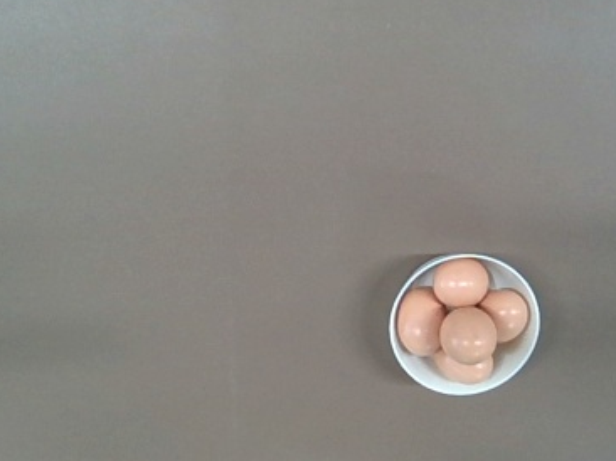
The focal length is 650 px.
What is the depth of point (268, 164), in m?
0.526
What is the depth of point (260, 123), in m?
0.517
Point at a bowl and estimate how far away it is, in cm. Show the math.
Pixel: (510, 357)
Opposite edges: (389, 324), (539, 324)
Size in pixels = 539 - 389 = 150 px
Actual size ≈ 12.0 cm
Depth = focal length × actual size / size in pixels = 650 × 12.0 / 150 = 52.0 cm
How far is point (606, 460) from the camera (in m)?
0.591
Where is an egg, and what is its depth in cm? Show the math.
Pixel: (462, 280)
Opposite edges: (433, 285), (488, 279)
Size in pixels = √((488 - 433)² + (285 - 279)²) = 55 px
Actual size ≈ 4.3 cm
Depth = focal length × actual size / size in pixels = 650 × 4.3 / 55 = 50.8 cm
